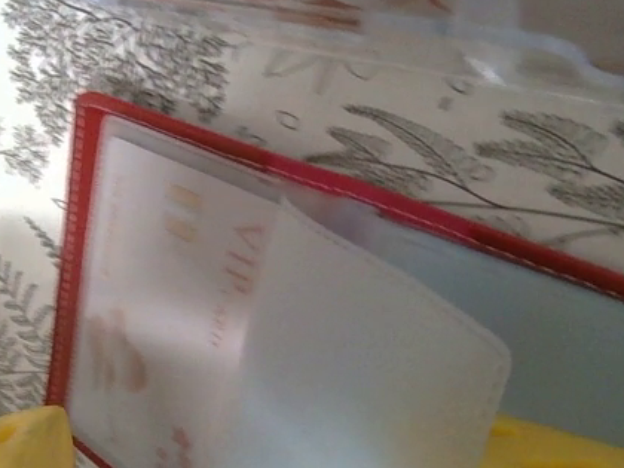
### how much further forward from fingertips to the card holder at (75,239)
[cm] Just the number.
7.7

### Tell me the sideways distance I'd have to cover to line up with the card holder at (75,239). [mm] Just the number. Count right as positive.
-46

